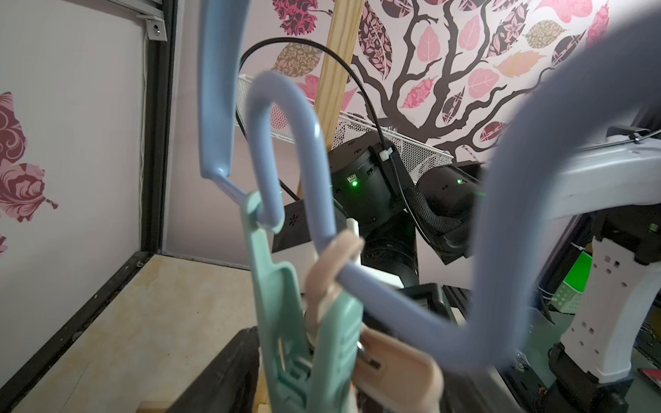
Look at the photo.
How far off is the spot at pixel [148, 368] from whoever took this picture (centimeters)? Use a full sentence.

The distance between the camera and the spot at pixel [148, 368] comes out to 37.6 cm.

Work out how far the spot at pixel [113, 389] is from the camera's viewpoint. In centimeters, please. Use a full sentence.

Measured from the camera, the spot at pixel [113, 389] is 34.7 cm away.

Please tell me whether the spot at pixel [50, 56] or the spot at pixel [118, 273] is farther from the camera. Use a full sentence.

As for the spot at pixel [50, 56] and the spot at pixel [118, 273], the farther away is the spot at pixel [118, 273].

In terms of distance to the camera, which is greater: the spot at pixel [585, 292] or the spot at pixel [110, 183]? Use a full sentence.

Out of the spot at pixel [585, 292] and the spot at pixel [110, 183], the one further from the camera is the spot at pixel [110, 183].

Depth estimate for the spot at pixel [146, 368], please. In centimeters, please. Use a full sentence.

The scene depth at the spot at pixel [146, 368] is 37.6 cm.

